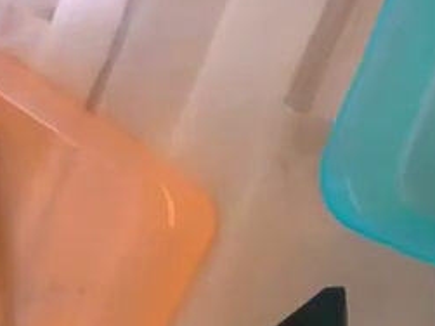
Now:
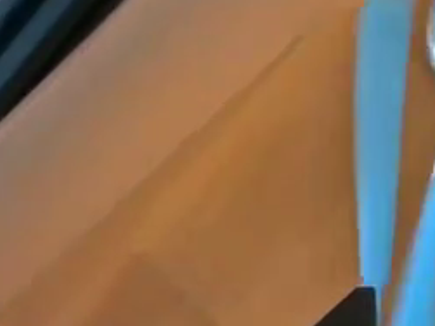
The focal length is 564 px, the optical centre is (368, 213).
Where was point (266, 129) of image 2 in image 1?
out of view
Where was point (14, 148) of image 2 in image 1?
out of view
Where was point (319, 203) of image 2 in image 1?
out of view
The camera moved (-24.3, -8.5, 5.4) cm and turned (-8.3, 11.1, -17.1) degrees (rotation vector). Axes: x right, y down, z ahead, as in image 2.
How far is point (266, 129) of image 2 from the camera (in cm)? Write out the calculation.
Match in image 1: out of view, so can't triangulate
Depth ≈ 17.9 cm
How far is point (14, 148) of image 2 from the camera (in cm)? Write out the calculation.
Match in image 1: out of view, so can't triangulate
Depth ≈ 18.4 cm
